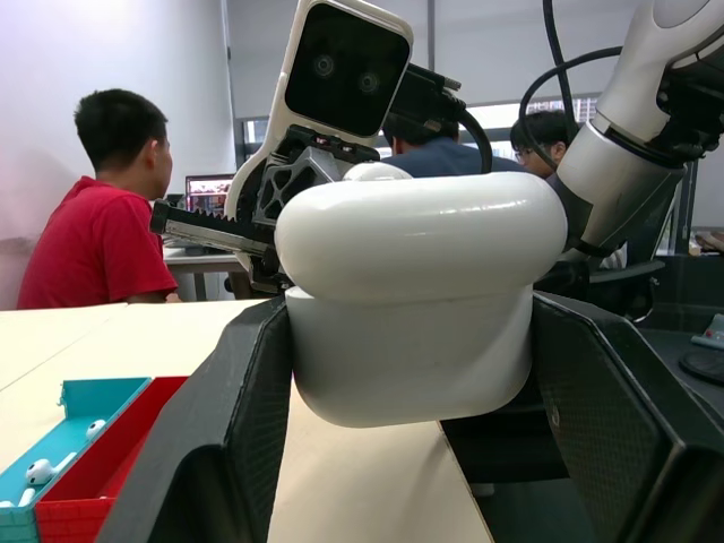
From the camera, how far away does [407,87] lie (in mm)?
198

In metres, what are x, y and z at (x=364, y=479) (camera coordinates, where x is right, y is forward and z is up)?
(0.004, 0.299, -0.137)

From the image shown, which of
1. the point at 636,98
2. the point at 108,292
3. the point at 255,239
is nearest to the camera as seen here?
the point at 255,239

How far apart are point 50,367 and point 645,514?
0.614 m

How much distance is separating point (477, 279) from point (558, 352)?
0.85 inches

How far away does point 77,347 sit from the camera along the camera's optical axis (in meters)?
0.585

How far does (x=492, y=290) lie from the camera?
0.081 meters

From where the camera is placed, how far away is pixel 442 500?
27.9 cm

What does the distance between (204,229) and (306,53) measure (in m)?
0.080

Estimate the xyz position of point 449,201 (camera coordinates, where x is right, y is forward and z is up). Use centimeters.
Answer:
(1.5, 7.7, 1.2)

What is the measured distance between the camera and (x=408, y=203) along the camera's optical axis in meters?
0.077

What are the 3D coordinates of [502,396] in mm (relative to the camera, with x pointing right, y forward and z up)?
(29, 91, -25)

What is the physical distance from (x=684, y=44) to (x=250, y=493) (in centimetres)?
29.9

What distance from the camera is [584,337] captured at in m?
0.073

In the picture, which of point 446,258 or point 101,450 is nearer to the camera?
point 446,258

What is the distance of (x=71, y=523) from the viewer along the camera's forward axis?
229 millimetres

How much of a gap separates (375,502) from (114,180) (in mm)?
992

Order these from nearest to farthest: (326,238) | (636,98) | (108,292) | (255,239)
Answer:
(326,238) → (255,239) → (636,98) → (108,292)

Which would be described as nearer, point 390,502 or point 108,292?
point 390,502

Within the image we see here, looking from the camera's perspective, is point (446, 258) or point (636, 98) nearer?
point (446, 258)

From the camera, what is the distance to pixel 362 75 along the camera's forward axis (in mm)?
179

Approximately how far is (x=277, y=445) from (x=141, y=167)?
3.590 feet

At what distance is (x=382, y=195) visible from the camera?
78mm
